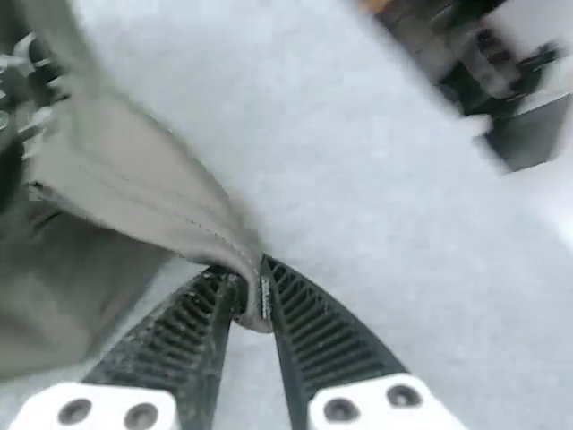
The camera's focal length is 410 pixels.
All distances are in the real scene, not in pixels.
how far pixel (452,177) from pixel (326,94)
16.3 centimeters
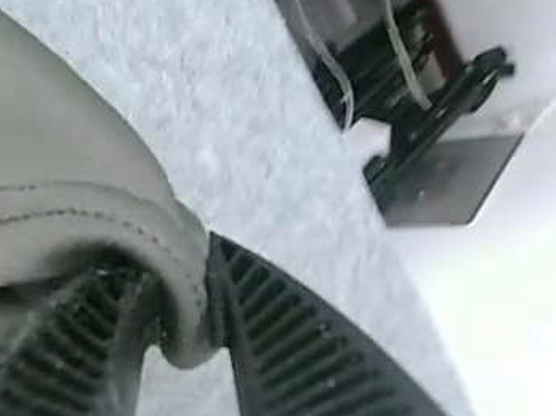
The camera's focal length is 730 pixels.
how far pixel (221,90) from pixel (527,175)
64.9 centimeters
